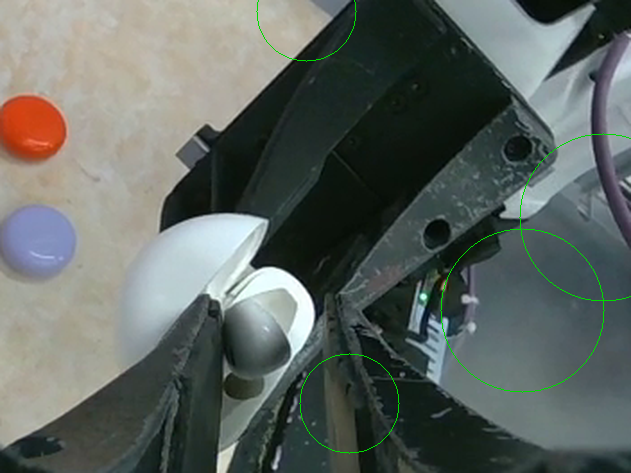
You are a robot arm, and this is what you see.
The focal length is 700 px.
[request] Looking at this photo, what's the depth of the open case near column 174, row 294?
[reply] ~149 mm
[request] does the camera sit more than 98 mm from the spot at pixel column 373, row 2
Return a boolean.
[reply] true
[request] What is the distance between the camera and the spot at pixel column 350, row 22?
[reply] ~186 mm
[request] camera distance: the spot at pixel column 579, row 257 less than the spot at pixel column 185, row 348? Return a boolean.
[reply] false
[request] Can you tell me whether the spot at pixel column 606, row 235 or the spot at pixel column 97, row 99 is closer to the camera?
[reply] the spot at pixel column 97, row 99
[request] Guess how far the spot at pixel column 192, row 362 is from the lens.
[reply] ~106 mm
